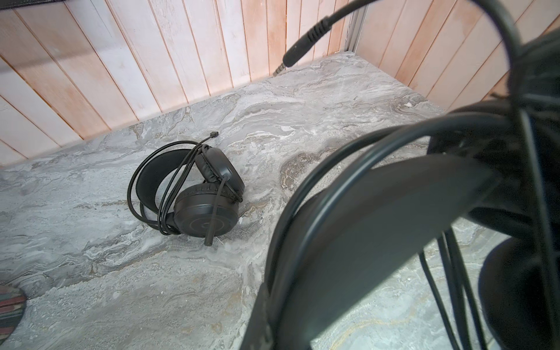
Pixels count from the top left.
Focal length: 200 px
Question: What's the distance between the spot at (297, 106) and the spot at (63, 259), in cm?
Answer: The distance is about 57.8 centimeters.

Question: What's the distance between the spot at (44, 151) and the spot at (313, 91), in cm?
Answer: The distance is about 71.7 centimeters.

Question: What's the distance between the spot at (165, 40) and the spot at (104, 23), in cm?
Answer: The distance is about 11.2 centimeters.

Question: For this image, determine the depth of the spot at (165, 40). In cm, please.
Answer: Around 47.3 centimeters.

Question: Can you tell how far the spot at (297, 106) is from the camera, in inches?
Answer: About 21.8 inches from the camera.

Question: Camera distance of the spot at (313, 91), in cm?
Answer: 59.0 centimeters from the camera.

